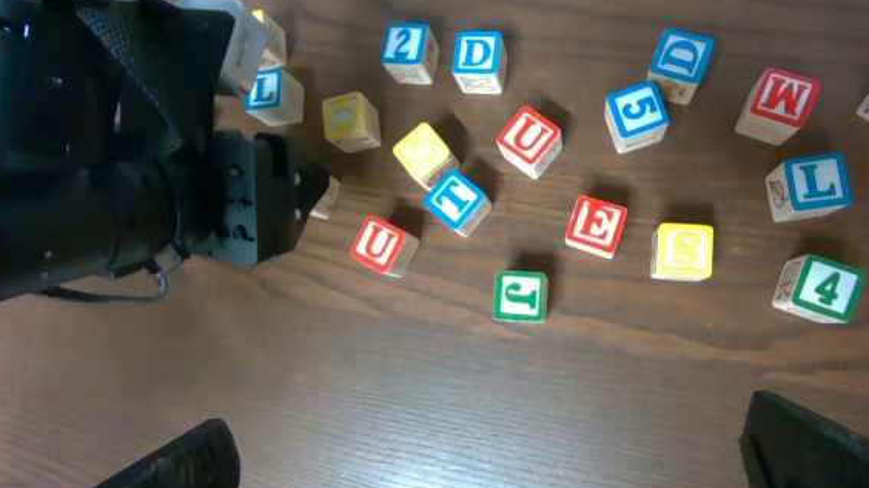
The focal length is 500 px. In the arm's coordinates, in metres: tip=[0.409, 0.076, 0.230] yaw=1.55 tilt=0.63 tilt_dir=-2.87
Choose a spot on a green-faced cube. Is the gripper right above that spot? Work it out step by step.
Green-faced cube: pixel (820, 285)
Spot straight below the gripper: (550, 380)
Gap right in the image: about 0.149 m
Gap up in the image: about 0.055 m
Image right, in the arm's axes = (cos(yaw), sin(yaw)) = (cos(1.55), sin(1.55)) = (0.021, 1.000)
Image up, in the arm's axes = (-sin(yaw), cos(yaw)) = (-1.000, 0.021)
Move = gap right * image right + gap up * image up = 0.149 * (0.021, 1.000) + 0.055 * (-1.000, 0.021) = (-0.052, 0.150) m
Goal = tip + move = (0.409, 0.076) + (-0.052, 0.150) = (0.357, 0.226) m
Distance to move = sqrt((-0.052)^2 + 0.150^2) = 0.159 m
Lined up (within 0.02 m)? 0.159 >= 0.02, so no
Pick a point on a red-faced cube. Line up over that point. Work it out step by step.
Red-faced cube: pixel (529, 142)
Spot straight below the gripper: (550, 380)
Gap right in the image: about -0.008 m
Gap up in the image: about 0.148 m
Image right, in the arm's axes = (cos(yaw), sin(yaw)) = (cos(1.55), sin(1.55)) = (0.021, 1.000)
Image up, in the arm's axes = (-sin(yaw), cos(yaw)) = (-1.000, 0.021)
Move = gap right * image right + gap up * image up = -0.008 * (0.021, 1.000) + 0.148 * (-1.000, 0.021) = (-0.148, -0.005) m
Goal = tip + move = (0.409, 0.076) + (-0.148, -0.005) = (0.261, 0.071) m
Distance to move = sqrt((-0.148)^2 + (-0.005)^2) = 0.148 m
Lined up already (within 0.02 m)? 0.148 >= 0.02, so no
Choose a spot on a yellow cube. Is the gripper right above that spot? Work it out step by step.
Yellow cube: pixel (683, 239)
Spot straight below the gripper: (550, 380)
Gap right in the image: about 0.079 m
Gap up in the image: about 0.083 m
Image right, in the arm's axes = (cos(yaw), sin(yaw)) = (cos(1.55), sin(1.55)) = (0.021, 1.000)
Image up, in the arm's axes = (-sin(yaw), cos(yaw)) = (-1.000, 0.021)
Move = gap right * image right + gap up * image up = 0.079 * (0.021, 1.000) + 0.083 * (-1.000, 0.021) = (-0.081, 0.081) m
Goal = tip + move = (0.409, 0.076) + (-0.081, 0.081) = (0.328, 0.157) m
Distance to move = sqrt((-0.081)^2 + 0.081^2) = 0.115 m
Lined up (within 0.02 m)? 0.115 >= 0.02, so no
